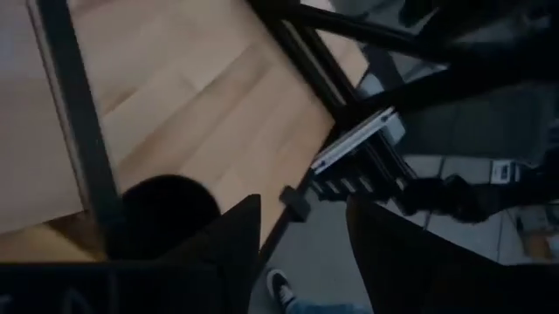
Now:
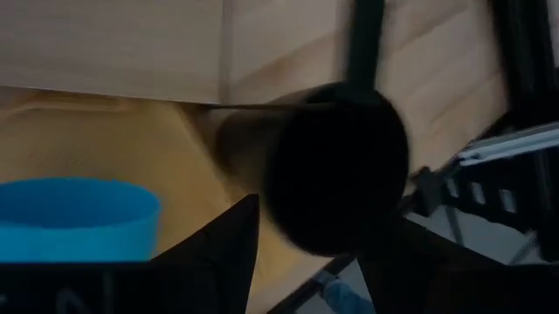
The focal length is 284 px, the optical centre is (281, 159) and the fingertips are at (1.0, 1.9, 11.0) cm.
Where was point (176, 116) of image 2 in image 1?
[49, 231]
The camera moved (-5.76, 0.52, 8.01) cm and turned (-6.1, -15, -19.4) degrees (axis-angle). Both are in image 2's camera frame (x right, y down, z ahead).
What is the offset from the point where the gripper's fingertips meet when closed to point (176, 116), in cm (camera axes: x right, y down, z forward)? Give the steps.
Match in image 1: (49, 231)
Lens distortion: small, but the parallax is too slight for a reliable depth
Estimated depth: about 17.8 cm
Right of the camera = (x - centre x) * depth / focal length = (176 - 281) * 17.8 / 284 = -6.6 cm
Down from the camera = (y - centre y) * depth / focal length = (116 - 159) * 17.8 / 284 = -2.7 cm
From the fingertips = (right, down, depth) - fingertips = (-6.6, -2.7, 17.8) - (1.0, 1.9, 11.0) = (-7.6, -4.6, 6.8) cm
Would closing now pinch that exact spot? no
